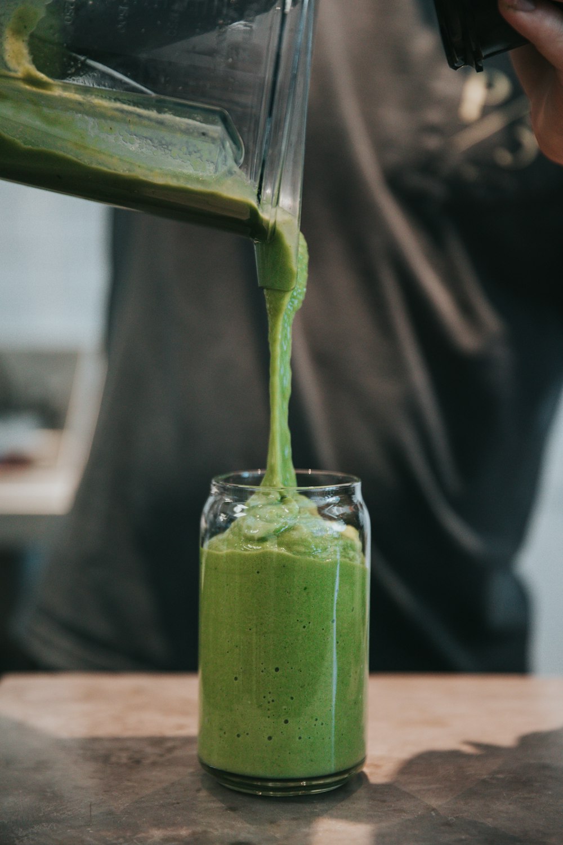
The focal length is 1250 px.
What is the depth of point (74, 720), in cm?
59.4
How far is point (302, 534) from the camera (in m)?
0.51
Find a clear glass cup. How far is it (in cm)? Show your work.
Position in the image: (284, 634)
Edge pixels: (280, 794), (299, 471)
Span in the image = √((299 - 280)² + (794 - 471)²) = 324 px
Physical span ≈ 13.3 cm
Distance from the camera = focal length · physical span / span in the image = 1250 · 13.3 / 324 = 51.3 cm
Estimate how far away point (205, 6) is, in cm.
47.8
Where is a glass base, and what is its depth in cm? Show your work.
Position in the image: (282, 782)
Edge pixels: (209, 774), (360, 770)
Span in the image = √((360 - 209)² + (774 - 770)²) = 151 px
Physical span ≈ 6.2 cm
Distance from the camera = focal length · physical span / span in the image = 1250 · 6.2 / 151 = 51.3 cm
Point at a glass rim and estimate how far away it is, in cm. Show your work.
Position in the image: (317, 474)
Edge pixels: (211, 481), (360, 481)
Span in the image = 360 - 211 = 149 px
Physical span ≈ 6.6 cm
Distance from the camera = focal length · physical span / span in the image = 1250 · 6.6 / 149 = 55.4 cm
